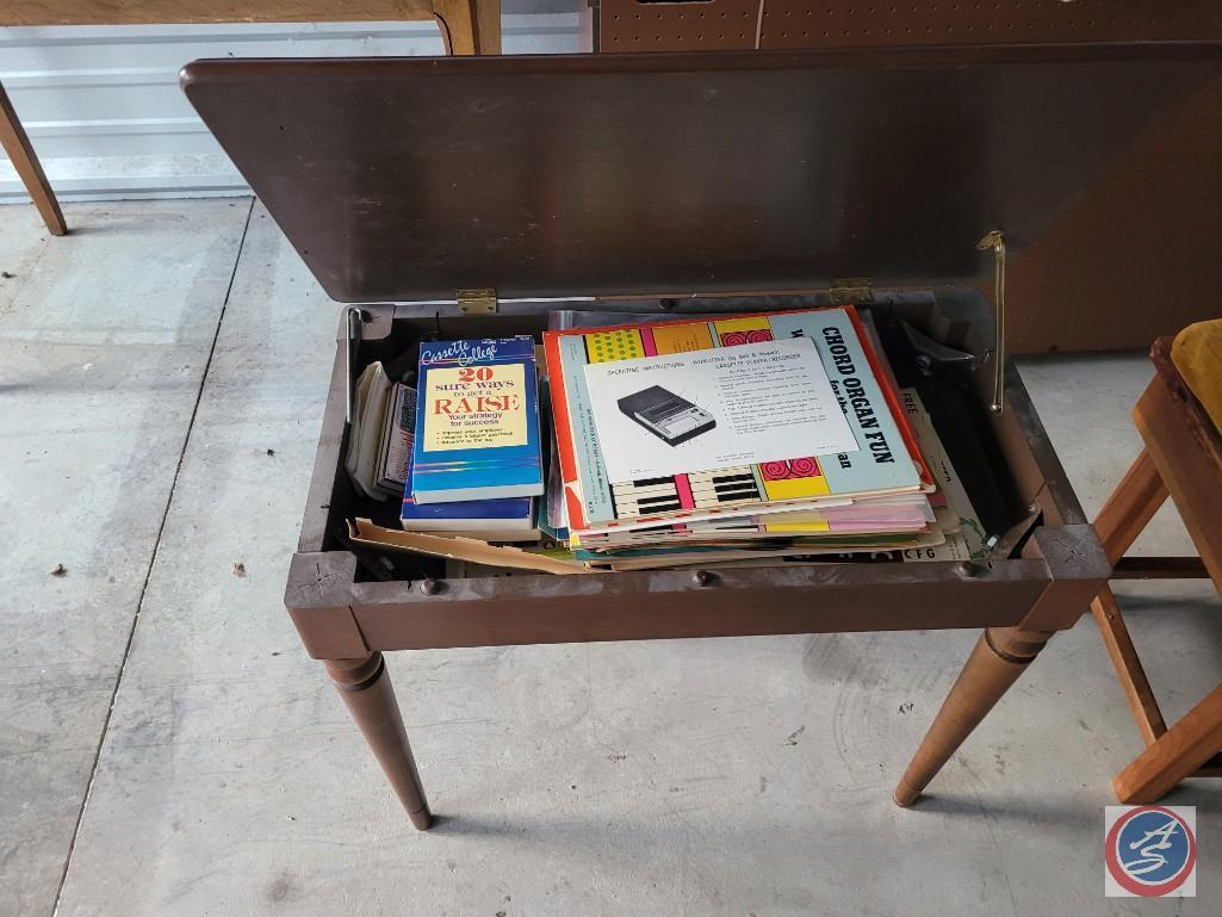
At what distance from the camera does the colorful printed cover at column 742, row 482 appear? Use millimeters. Approximately 969mm.
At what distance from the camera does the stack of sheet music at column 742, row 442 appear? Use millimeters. Approximately 997mm.
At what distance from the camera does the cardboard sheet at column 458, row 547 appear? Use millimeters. Approximately 969mm.
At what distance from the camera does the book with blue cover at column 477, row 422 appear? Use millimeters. Approximately 1045mm.
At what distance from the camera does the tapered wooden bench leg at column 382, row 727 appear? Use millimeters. Approximately 1113mm.
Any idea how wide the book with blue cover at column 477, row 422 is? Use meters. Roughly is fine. Around 0.11m across.
